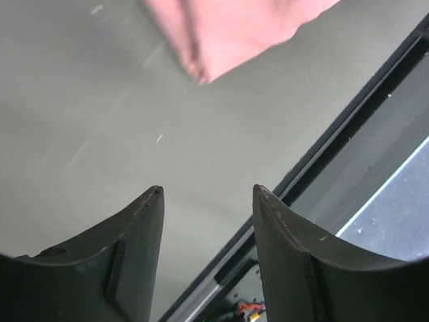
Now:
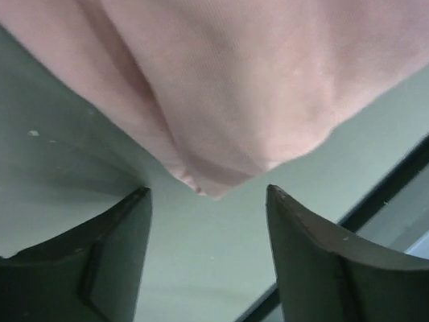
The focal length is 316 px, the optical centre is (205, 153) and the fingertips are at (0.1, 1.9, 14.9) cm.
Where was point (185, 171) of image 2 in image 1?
[192, 56]
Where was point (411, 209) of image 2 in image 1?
[371, 148]
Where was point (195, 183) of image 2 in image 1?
[197, 69]
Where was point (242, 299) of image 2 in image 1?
[233, 219]
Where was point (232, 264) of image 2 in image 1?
[224, 173]
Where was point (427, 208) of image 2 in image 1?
[385, 150]
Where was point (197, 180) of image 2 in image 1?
[199, 66]
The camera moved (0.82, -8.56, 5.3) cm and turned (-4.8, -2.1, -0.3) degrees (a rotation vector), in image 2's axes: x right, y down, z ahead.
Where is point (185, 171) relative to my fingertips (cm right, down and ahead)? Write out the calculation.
Same point in image 1: (192, 56)
Lens distortion: small
With the camera's turn undone = (192, 56) rotated by (4.8, 2.1, 0.3) degrees = (204, 26)
Parallax in y = 26 - 171 = -145 px
Pixels from centre = 26 - 153 = -127 px
Depth = (focal length * move down - pixels from centre * move ahead) / parallax = (316 * (-8.56) - (-127) * 5.3) / (-145) = (-2704.96 - (-673.1)) / (-145) = -2031.86 / (-145) = 14.0 cm
Right of the camera = (x - centre x) * depth / focal length = (185 - 205) * 14.0 / 316 = -0.9 cm
Down from the camera = (y - centre y) * depth / focal length = (171 - 153) * 14.0 / 316 = 0.8 cm
From the fingertips = (right, down, depth) - fingertips = (-0.9, 0.8, 14.0) - (0.1, 1.9, 14.9) = (-1.0, -1.1, -0.9) cm
Would closing now pinch that exact spot? maybe
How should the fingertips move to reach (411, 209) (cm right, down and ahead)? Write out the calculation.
Same point in image 1: (371, 148)
Lens distortion: small
With the camera's turn undone = (371, 148) rotated by (4.8, 2.1, 0.3) degrees = (387, 122)
Parallax in y = 122 - 209 = -87 px
Pixels from centre = 122 - 153 = -31 px
Depth = (focal length * move down - pixels from centre * move ahead) / parallax = (316 * (-8.56) - (-31) * 5.3) / (-87) = (-2704.96 - (-164.3)) / (-87) = -2540.66 / (-87) = 29.2 cm
Right of the camera: about 19.4 cm
Down from the camera: about 5.3 cm
From the fingertips = (right, down, depth) - fingertips = (19.4, 5.3, 29.2) - (0.1, 1.9, 14.9) = (19.3, 3.4, 14.3) cm
Would closing now pinch that exact spot? no
